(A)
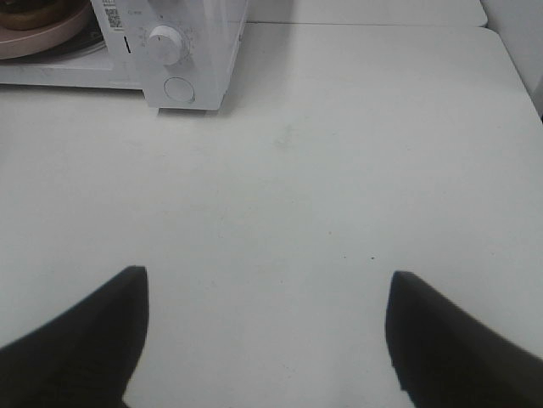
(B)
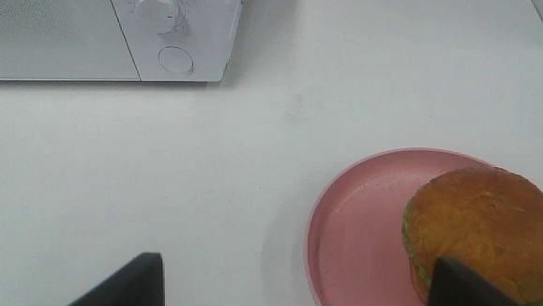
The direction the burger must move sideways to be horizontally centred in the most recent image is left.
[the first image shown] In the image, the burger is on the left.
